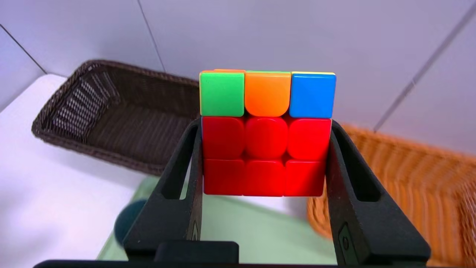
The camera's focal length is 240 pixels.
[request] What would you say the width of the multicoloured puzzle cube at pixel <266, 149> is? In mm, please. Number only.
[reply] 60
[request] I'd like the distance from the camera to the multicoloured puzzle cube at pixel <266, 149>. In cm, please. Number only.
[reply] 11.5
